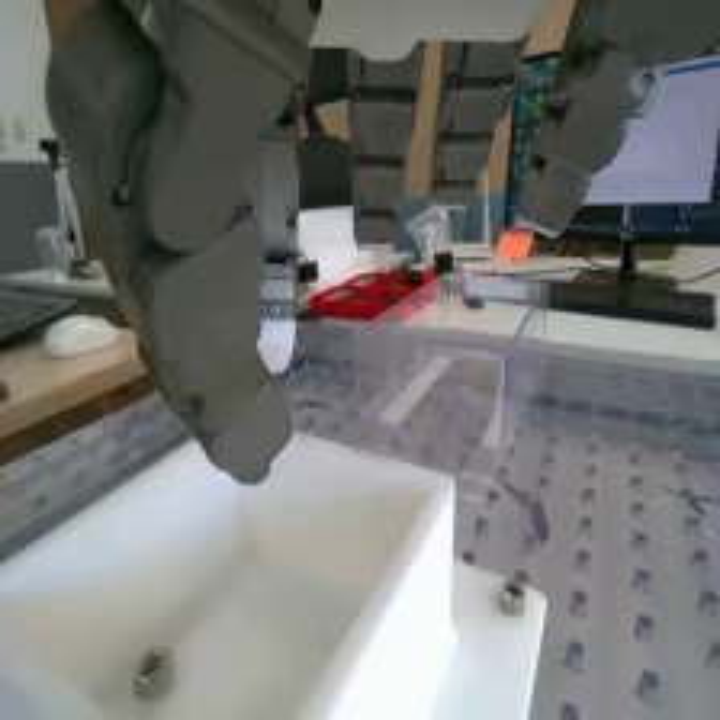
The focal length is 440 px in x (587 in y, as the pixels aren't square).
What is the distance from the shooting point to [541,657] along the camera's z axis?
0.557 ft

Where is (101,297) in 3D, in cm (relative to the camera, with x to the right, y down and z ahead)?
(-76.0, -13.4, 126.4)

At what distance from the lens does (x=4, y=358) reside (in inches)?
24.01

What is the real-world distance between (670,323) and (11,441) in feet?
3.152

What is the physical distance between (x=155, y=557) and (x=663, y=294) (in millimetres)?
975

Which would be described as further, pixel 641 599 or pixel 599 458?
pixel 599 458

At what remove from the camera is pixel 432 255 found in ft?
4.074

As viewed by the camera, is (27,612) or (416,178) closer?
(27,612)

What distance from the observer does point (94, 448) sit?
0.306 metres

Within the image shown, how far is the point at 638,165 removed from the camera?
3.036 ft

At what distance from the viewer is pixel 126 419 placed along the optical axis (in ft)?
1.121

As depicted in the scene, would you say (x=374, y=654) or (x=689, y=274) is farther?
(x=689, y=274)

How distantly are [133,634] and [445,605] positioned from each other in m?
0.104

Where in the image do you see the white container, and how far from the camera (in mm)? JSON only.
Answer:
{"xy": [403, 599], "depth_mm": 114}

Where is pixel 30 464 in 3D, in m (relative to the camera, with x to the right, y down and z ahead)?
(-0.219, 0.052, 0.287)

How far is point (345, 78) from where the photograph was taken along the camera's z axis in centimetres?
122.0

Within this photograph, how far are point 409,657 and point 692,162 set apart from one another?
1.052 metres

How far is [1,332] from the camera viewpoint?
0.624 m
